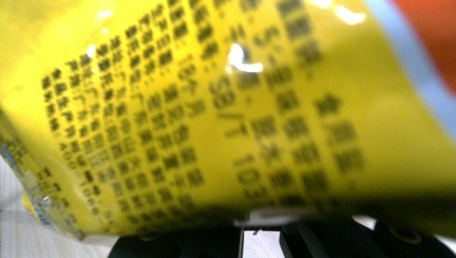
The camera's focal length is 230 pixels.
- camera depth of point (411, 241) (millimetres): 59
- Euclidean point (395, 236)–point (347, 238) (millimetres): 13
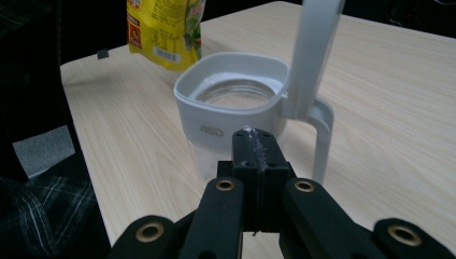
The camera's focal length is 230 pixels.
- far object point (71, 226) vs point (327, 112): point (71, 226)
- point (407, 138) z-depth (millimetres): 245
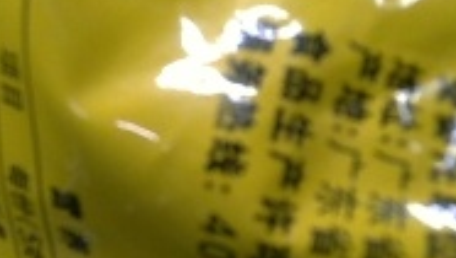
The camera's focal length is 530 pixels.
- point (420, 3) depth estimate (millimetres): 53
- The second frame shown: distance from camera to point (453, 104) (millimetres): 280
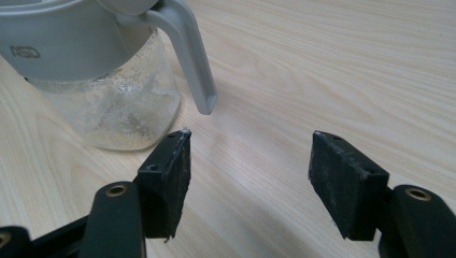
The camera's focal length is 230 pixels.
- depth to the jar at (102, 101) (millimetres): 136
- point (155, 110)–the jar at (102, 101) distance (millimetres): 35
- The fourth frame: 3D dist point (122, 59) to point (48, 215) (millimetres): 111
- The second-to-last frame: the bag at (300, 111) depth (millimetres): 51
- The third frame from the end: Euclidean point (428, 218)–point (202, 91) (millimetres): 204
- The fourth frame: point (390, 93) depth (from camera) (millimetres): 186
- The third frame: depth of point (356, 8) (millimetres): 53
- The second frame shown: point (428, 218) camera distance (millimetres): 182
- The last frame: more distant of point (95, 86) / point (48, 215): point (48, 215)
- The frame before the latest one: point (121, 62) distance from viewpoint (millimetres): 54
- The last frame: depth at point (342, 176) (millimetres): 77
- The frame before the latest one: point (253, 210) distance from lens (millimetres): 50
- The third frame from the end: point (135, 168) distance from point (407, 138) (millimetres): 287
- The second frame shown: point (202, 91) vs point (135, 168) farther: point (135, 168)
